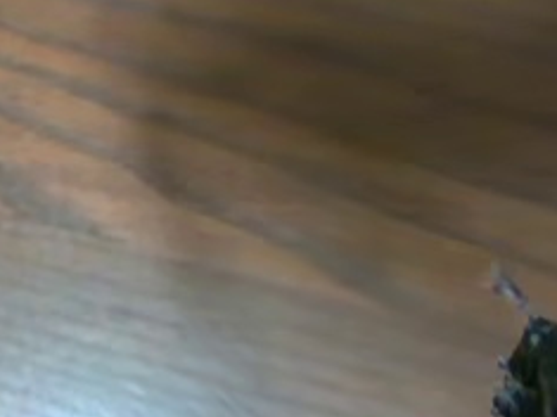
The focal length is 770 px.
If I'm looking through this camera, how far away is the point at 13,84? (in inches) ~7.8 inches.
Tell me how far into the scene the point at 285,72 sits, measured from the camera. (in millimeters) ~198 millimeters.
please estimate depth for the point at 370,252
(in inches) ~7.7 inches.
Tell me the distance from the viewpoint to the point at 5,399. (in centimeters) ~19.2 centimeters.
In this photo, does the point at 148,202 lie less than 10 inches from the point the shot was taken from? Yes.
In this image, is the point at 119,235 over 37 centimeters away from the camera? No.
